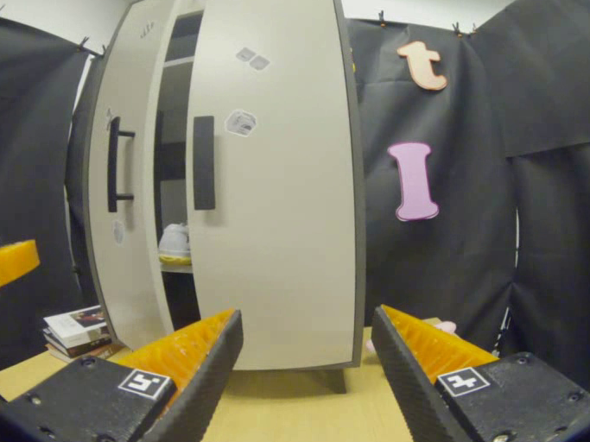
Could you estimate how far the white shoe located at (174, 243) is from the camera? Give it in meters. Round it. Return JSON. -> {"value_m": 0.44}
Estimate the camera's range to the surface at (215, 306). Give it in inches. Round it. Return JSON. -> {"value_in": 16}
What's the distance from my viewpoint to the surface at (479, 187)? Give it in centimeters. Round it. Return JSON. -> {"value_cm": 88}
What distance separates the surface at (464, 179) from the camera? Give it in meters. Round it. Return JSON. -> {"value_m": 0.89}
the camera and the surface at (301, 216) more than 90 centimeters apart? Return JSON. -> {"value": false}
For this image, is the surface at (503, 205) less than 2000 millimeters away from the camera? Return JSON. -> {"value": true}
